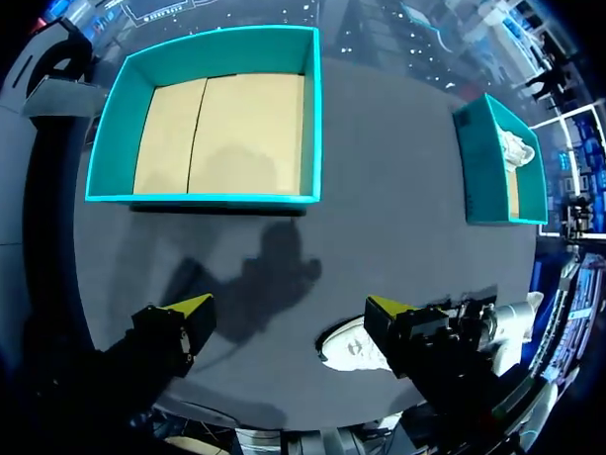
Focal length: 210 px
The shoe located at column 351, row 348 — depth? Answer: It's roughly 322 mm from the lens.
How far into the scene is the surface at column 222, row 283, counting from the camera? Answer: 356 mm from the camera.
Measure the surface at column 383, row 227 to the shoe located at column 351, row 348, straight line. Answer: Somewhere around 235 mm.
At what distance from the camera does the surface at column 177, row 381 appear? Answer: Close to 344 mm.
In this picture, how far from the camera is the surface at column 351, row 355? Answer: The camera is 318 mm from the surface at column 351, row 355.
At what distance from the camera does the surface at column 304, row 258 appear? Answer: The surface at column 304, row 258 sits about 369 mm away.
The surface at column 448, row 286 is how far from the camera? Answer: About 405 mm.
